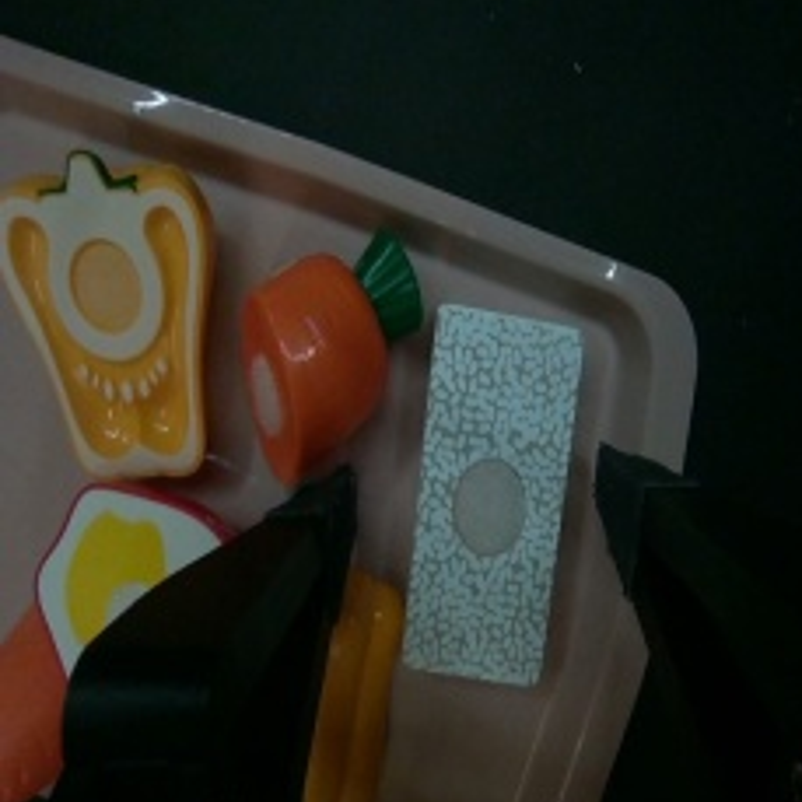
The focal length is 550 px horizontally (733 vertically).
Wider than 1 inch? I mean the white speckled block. Yes
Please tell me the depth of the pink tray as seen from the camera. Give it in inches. 6.0 inches
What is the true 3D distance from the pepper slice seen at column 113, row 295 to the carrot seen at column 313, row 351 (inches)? 2.1 inches
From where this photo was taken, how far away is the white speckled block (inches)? 5.7 inches
